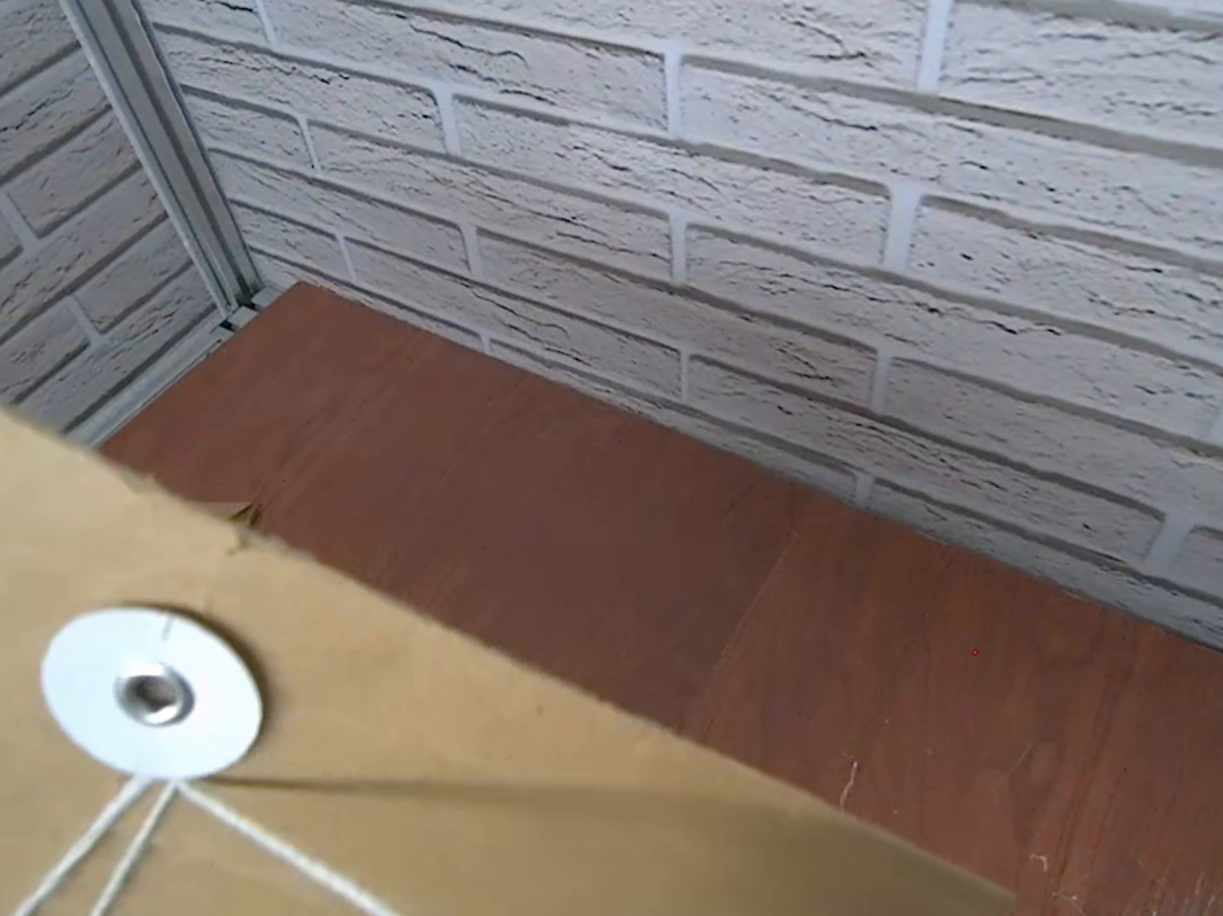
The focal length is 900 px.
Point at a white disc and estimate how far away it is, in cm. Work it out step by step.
Position in the image: (148, 683)
Edge pixels: (44, 693), (259, 693)
Span in pixels = 259 - 44 = 215 px
Real span ~ 2.2 cm
Depth = focal length * real span / span in pixels = 900 * 2.2 / 215 = 9.2 cm
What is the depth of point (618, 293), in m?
0.588
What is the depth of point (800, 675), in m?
0.521
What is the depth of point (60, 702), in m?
0.093
